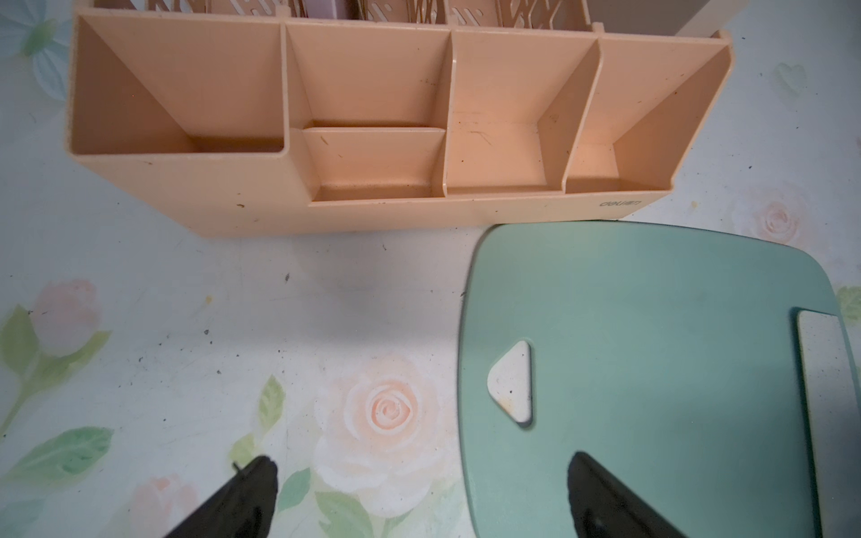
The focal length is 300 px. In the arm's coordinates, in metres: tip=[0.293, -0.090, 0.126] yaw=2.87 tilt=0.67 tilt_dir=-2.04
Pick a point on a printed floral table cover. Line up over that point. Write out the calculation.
Printed floral table cover: pixel (189, 353)
Spot straight below the gripper: (398, 388)
Offset right in the picture: about -0.135 m
Offset up in the picture: about 0.024 m
Picture right, in the arm's axes = (cos(yaw), sin(yaw)) = (cos(2.87), sin(2.87)) = (-0.963, 0.268)
Picture up, in the arm's axes = (-sin(yaw), cos(yaw)) = (-0.268, -0.963)
Move = offset right * picture right + offset up * picture up = -0.135 * (-0.963, 0.268) + 0.024 * (-0.268, -0.963) = (0.124, -0.059) m
Goal = tip + move = (0.293, -0.090) + (0.124, -0.059) = (0.417, -0.149) m
Distance to move = sqrt(0.124^2 + (-0.059)^2) = 0.137 m
Lined up before moving (within 0.02 m)? 0.137 >= 0.02, so no
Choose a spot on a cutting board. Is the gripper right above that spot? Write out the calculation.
Cutting board: pixel (653, 314)
Spot straight below the gripper: (398, 388)
Offset right in the picture: about 0.205 m
Offset up in the picture: about 0.049 m
Picture right, in the arm's axes = (cos(yaw), sin(yaw)) = (cos(2.87), sin(2.87)) = (-0.963, 0.268)
Picture up, in the arm's axes = (-sin(yaw), cos(yaw)) = (-0.268, -0.963)
Move = offset right * picture right + offset up * picture up = 0.205 * (-0.963, 0.268) + 0.049 * (-0.268, -0.963) = (-0.211, 0.008) m
Goal = tip + move = (0.293, -0.090) + (-0.211, 0.008) = (0.082, -0.082) m
Distance to move = sqrt((-0.211)^2 + 0.008^2) = 0.211 m
Lined up (within 0.02 m)? 0.211 >= 0.02, so no
